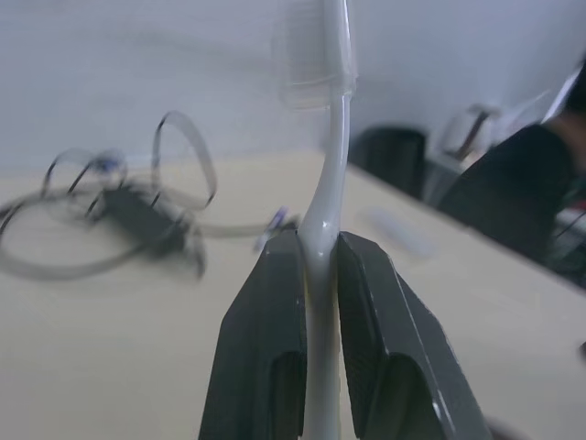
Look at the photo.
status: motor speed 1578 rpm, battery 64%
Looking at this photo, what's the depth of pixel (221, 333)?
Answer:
6.5 centimetres.
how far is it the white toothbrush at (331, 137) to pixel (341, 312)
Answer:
5.9 centimetres.
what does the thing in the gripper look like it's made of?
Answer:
smooth plastic
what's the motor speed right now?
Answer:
1578 rpm
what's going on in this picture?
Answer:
a dark two-fingered gripper is holding a white toothbrush upright over a pale table, with a blurry tangle of cables in the background.
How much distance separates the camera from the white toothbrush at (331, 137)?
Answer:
11.5 centimetres.
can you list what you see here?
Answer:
toothbrush, gripper fingers, table, cables, dark box, chair
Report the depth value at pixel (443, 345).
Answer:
6.1 centimetres.
